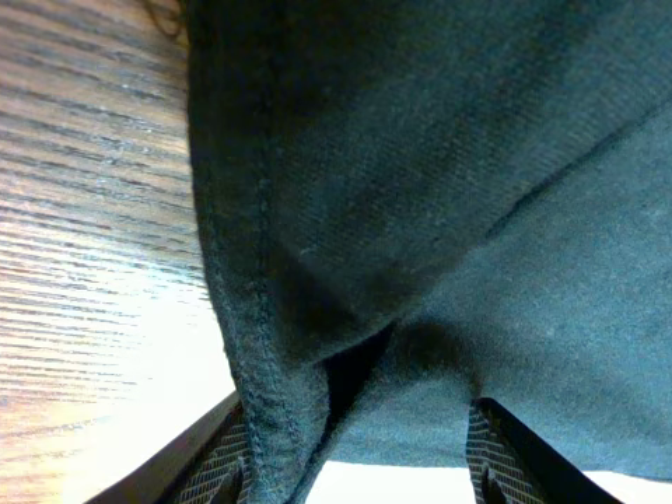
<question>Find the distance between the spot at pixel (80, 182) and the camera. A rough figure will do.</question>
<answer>73 mm</answer>
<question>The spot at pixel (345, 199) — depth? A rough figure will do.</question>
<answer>73 mm</answer>
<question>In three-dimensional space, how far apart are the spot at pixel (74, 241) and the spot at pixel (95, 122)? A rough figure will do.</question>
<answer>24 mm</answer>
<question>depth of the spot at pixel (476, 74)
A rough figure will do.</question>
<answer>61 mm</answer>
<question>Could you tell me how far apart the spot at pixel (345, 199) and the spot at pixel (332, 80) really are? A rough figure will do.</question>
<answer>19 mm</answer>
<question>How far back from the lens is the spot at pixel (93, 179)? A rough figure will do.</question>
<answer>73 mm</answer>
